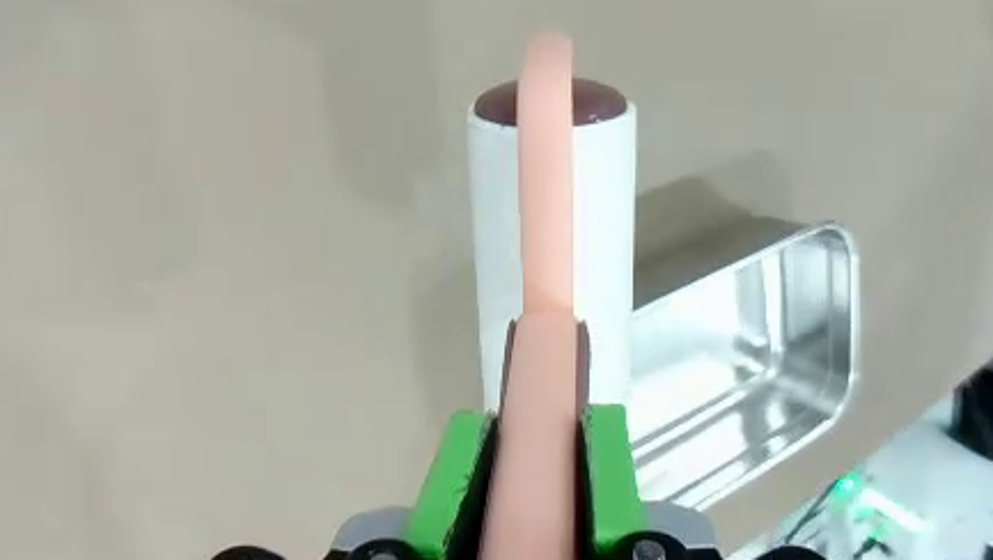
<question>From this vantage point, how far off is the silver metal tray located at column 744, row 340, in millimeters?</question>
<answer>477 millimetres</answer>
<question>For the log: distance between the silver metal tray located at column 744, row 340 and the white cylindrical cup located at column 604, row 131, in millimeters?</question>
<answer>306 millimetres</answer>
